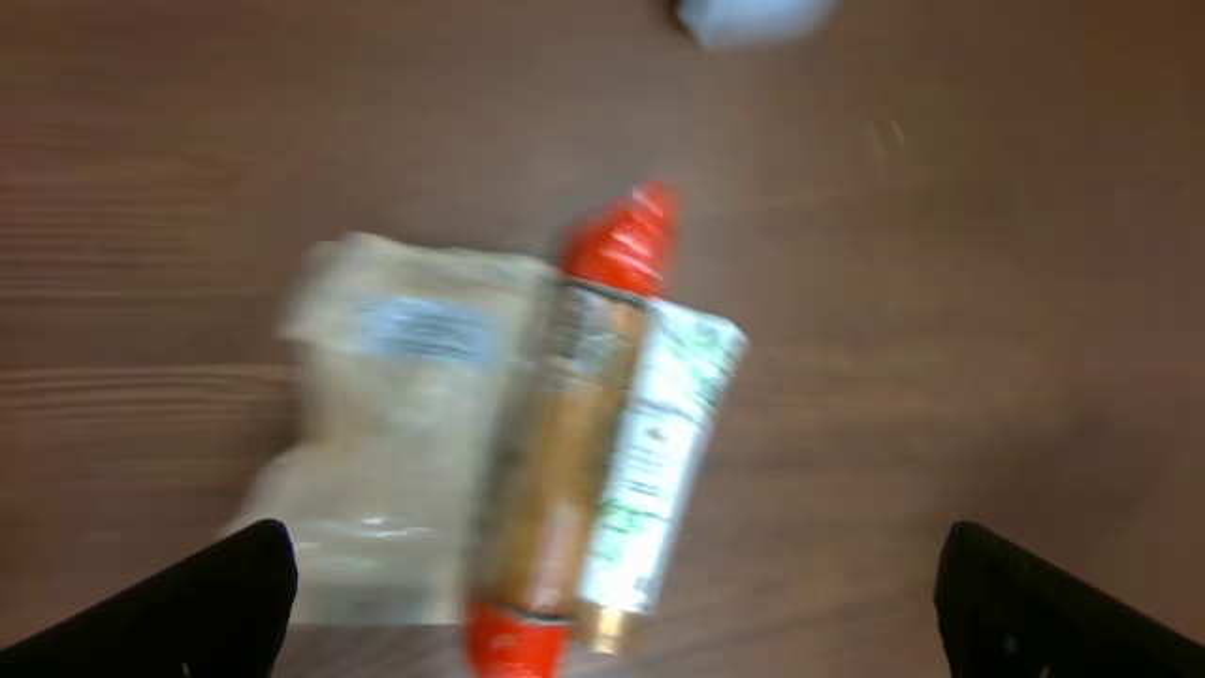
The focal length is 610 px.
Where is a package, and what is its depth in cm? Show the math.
Position in the image: (417, 319)
Endpoints: (335, 621), (435, 248)
Size in the image = sqrt((435 - 335)**2 + (621 - 248)**2) = 386 px
True size ~ 21.9 cm
Depth = focal length * true size / size in the image = 610 * 21.9 / 386 = 34.6 cm
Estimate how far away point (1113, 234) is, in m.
0.462
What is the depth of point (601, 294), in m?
0.335
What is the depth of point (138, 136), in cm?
35.2
